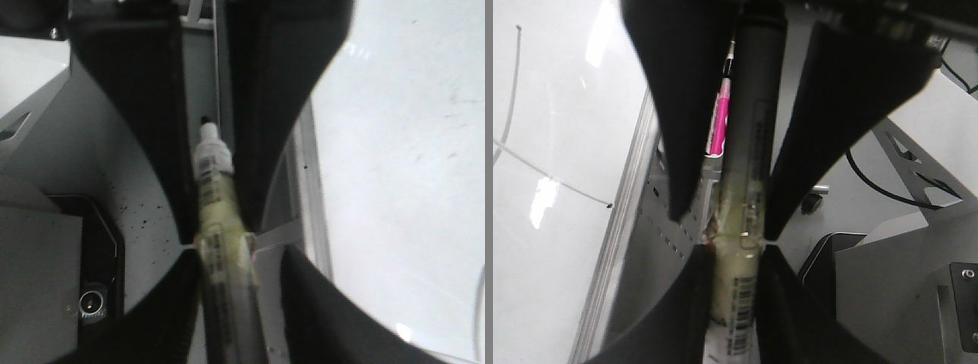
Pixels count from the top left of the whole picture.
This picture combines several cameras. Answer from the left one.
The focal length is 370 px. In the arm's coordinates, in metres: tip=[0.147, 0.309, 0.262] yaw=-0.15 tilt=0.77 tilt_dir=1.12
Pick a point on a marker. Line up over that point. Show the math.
Marker: pixel (216, 197)
Spot straight below the gripper: (247, 274)
Gap right in the picture: about -0.012 m
Gap up in the picture: about 0.021 m
Picture right, in the arm's axes = (cos(yaw), sin(yaw)) = (cos(-0.15), sin(-0.15)) = (0.989, -0.149)
Picture up, in the arm's axes = (-sin(yaw), cos(yaw)) = (0.149, 0.989)
Move = gap right * picture right + gap up * picture up = -0.012 * (0.989, -0.149) + 0.021 * (0.149, 0.989) = (-0.009, 0.023) m
Goal = tip + move = (0.147, 0.309) + (-0.009, 0.023) = (0.138, 0.332) m
Distance to move = sqrt((-0.009)^2 + 0.023^2) = 0.025 m
Already lined up (within 0.02 m)? 0.025 >= 0.02, so no
